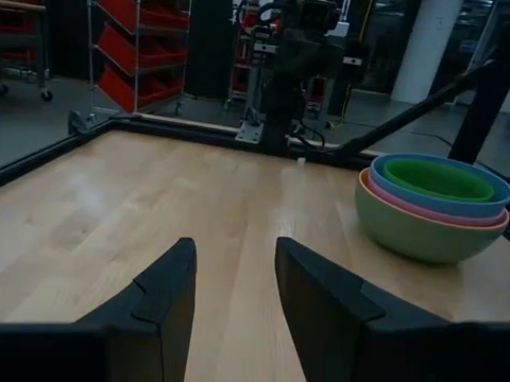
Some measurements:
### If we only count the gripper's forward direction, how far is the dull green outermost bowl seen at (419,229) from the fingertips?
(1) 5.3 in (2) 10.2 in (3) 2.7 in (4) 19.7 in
2

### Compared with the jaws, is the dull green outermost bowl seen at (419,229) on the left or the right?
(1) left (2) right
2

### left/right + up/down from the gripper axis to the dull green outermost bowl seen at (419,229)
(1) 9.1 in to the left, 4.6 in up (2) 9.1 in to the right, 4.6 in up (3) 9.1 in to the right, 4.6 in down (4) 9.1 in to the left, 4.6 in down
3

